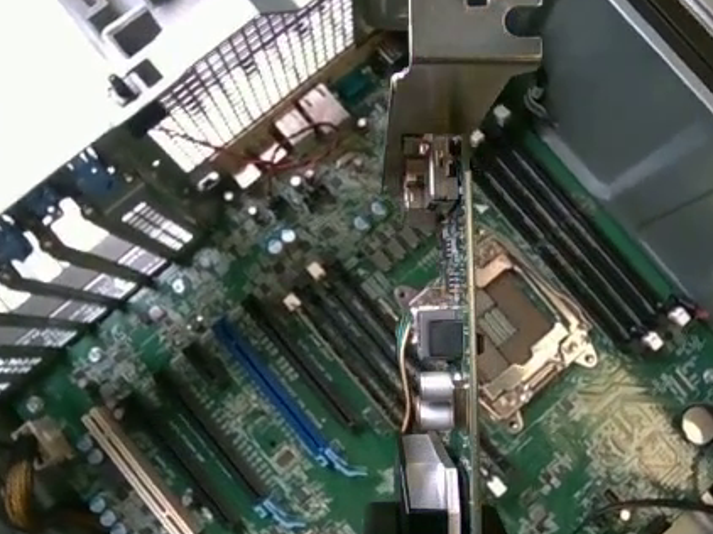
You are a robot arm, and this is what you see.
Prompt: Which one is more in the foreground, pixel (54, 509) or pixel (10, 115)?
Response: pixel (54, 509)

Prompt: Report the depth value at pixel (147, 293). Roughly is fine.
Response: ~38 cm

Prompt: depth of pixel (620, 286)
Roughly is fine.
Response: ~37 cm

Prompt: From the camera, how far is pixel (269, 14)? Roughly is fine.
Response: ~24 cm

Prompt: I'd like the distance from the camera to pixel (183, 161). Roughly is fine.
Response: ~33 cm

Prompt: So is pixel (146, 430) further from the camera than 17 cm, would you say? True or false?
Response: true

